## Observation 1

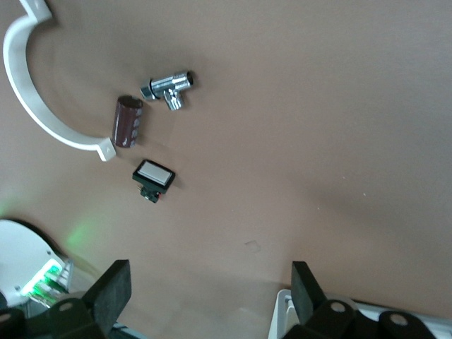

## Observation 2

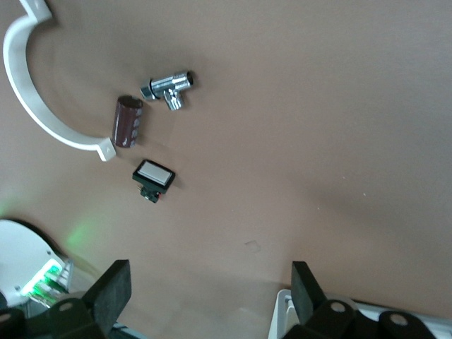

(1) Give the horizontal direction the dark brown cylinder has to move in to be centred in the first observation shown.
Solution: Right.
